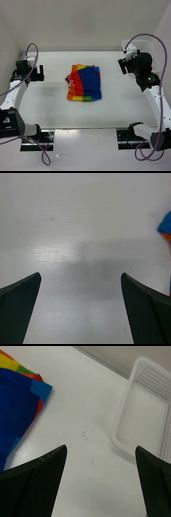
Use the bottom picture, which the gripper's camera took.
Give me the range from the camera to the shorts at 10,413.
34.7 cm
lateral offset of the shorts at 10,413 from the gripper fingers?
Left by 23.5 cm
